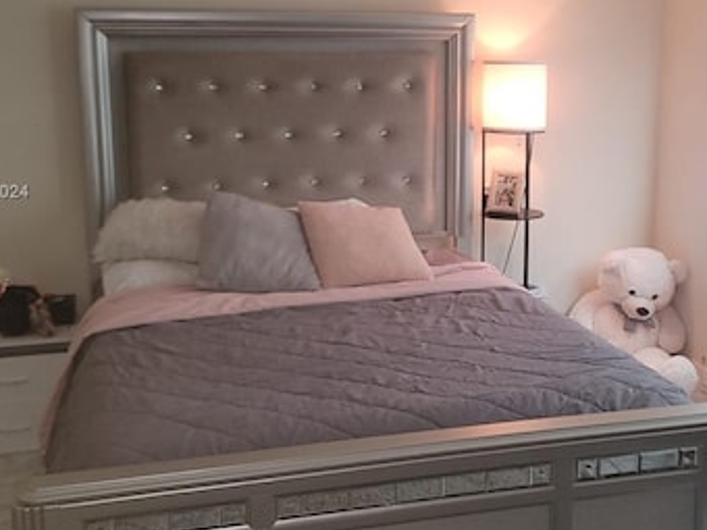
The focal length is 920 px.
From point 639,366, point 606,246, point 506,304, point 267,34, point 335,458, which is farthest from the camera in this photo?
point 606,246

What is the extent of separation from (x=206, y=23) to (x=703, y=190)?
217 centimetres

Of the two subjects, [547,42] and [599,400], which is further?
[547,42]

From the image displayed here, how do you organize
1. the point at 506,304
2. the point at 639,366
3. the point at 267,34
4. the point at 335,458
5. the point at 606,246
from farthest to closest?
the point at 606,246 → the point at 267,34 → the point at 506,304 → the point at 639,366 → the point at 335,458

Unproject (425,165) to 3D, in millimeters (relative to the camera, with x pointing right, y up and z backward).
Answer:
(299, 416, -3795)

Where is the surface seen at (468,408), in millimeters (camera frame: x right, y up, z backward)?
(271, -332, -2162)

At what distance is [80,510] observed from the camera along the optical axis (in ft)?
6.02

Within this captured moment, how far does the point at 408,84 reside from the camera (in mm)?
3723

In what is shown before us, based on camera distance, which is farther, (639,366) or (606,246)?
(606,246)

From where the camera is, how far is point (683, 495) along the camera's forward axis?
2104 millimetres

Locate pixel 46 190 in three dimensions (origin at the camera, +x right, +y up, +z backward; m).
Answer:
(-1.16, 0.29, -3.60)

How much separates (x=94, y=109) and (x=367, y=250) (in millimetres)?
1156

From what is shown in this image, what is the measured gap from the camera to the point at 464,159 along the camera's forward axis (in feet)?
12.6

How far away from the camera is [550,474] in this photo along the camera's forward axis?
2.04m

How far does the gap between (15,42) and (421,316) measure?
1.87 m

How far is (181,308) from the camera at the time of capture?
2.92 m

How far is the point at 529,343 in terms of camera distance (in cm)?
257

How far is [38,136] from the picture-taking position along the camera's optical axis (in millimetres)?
3556

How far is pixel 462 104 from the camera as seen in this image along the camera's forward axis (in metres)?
3.78

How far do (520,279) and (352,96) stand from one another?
3.78 feet

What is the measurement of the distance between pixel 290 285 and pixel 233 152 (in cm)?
74

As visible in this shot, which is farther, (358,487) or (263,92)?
(263,92)

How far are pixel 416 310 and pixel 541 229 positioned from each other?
1392 millimetres
